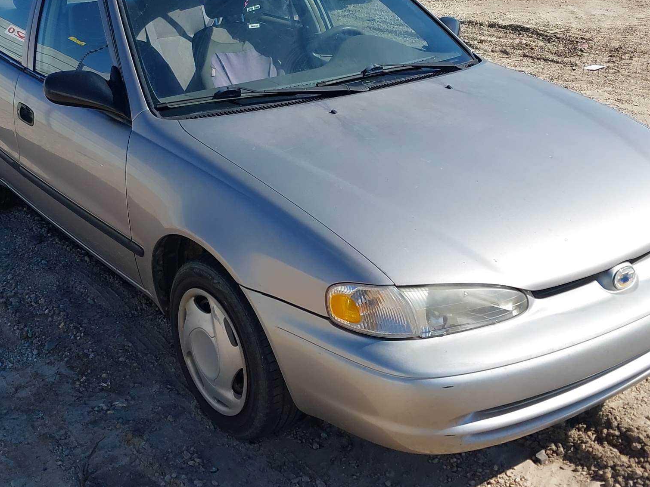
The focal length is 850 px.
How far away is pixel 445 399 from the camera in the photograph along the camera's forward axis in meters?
2.44

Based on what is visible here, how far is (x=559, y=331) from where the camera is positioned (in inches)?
99.7

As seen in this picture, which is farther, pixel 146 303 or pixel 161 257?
pixel 146 303

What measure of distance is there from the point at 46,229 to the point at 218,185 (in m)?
2.52

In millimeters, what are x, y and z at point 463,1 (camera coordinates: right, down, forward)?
(2078, -3644, 12645)

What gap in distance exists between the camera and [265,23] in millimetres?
3764

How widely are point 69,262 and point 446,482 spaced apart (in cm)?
257

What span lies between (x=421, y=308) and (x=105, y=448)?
1.42 m

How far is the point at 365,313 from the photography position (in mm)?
2503

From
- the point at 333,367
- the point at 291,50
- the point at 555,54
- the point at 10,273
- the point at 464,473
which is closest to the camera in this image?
the point at 333,367

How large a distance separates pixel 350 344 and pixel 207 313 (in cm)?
79

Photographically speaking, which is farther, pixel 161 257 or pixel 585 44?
pixel 585 44

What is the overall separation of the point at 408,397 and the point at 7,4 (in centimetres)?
334

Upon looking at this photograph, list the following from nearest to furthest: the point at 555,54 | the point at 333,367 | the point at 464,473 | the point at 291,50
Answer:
the point at 333,367 < the point at 464,473 < the point at 291,50 < the point at 555,54

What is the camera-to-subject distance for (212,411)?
10.6 feet

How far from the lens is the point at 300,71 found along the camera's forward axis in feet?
11.9

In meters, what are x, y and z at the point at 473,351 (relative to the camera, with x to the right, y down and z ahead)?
(0.42, 0.31, 2.45)

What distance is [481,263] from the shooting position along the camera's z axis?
2.54 m

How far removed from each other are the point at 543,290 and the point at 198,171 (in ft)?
4.11

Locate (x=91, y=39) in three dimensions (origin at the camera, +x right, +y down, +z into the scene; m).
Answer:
(-1.03, -0.90, 3.70)

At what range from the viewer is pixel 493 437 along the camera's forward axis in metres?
2.57

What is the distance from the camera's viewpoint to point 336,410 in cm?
265

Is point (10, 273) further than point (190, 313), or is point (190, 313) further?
point (10, 273)
